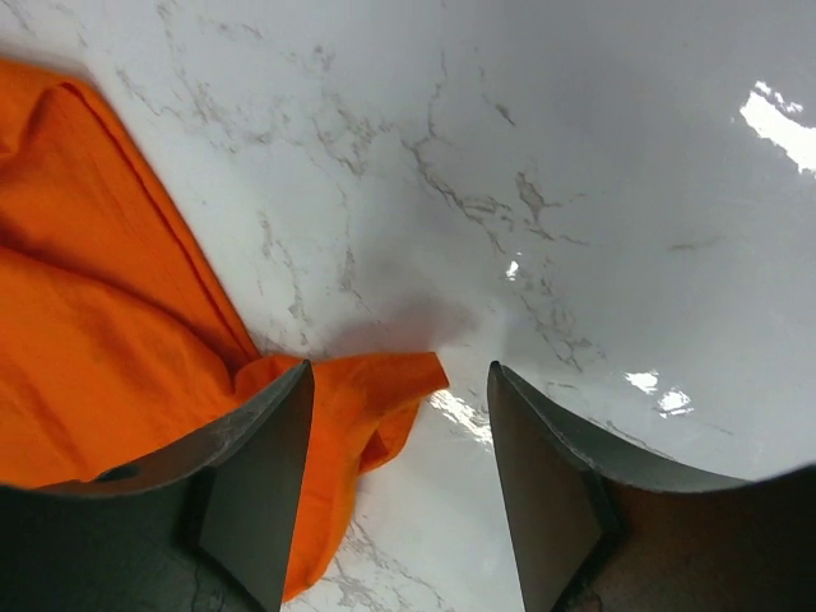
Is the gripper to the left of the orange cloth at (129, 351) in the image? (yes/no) no
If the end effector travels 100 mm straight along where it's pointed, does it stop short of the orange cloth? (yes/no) no
